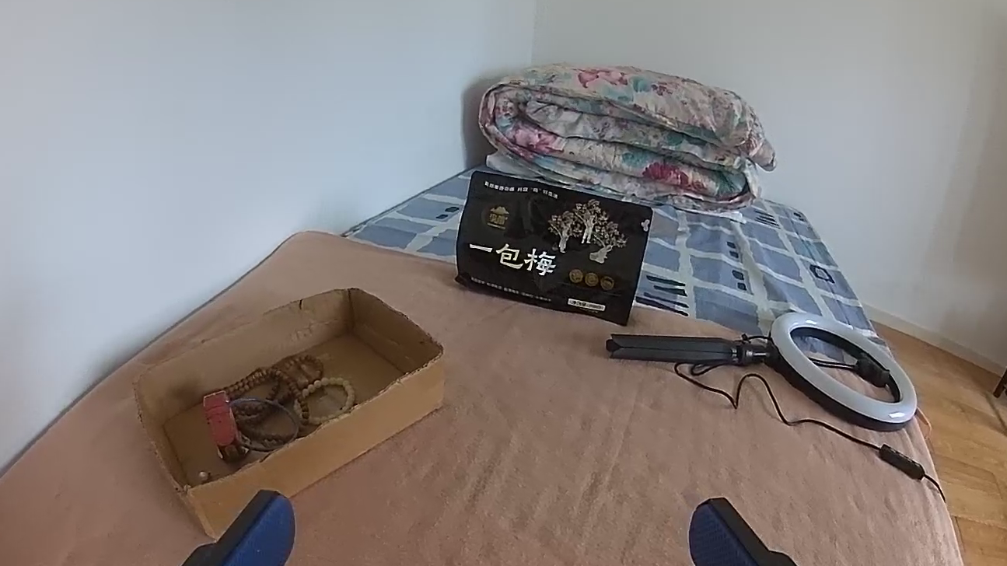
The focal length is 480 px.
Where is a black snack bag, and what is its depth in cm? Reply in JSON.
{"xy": [546, 244], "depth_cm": 58.5}
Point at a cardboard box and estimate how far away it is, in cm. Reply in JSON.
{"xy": [365, 343], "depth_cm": 51.7}
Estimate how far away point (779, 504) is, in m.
0.36
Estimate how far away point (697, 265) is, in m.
0.81
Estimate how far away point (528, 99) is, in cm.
106.3
